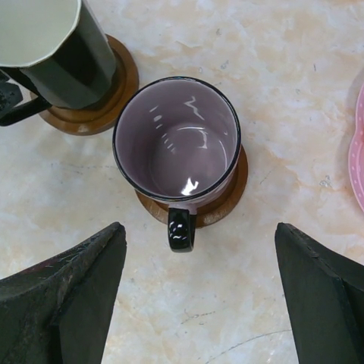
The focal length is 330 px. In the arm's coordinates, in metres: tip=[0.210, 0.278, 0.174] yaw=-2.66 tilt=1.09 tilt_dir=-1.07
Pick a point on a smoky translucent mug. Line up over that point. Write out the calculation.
Smoky translucent mug: pixel (178, 139)
Going straight down, the gripper lands at: (212, 244)
Offset right in the image ~ -0.027 m
Offset up in the image ~ 0.088 m
Image right, in the arm's axes = (cos(yaw), sin(yaw)) = (cos(-2.66), sin(-2.66)) = (-0.886, -0.463)
Image up, in the arm's axes = (-sin(yaw), cos(yaw)) = (0.463, -0.886)
Move = offset right * image right + offset up * image up = -0.027 * (-0.886, -0.463) + 0.088 * (0.463, -0.886) = (0.065, -0.065) m
Goal = tip + move = (0.210, 0.278) + (0.065, -0.065) = (0.275, 0.213) m
Length of the move = sqrt(0.065**2 + (-0.065)**2) = 0.092 m
Lined up already (within 0.02 m)? 0.092 >= 0.02, so no
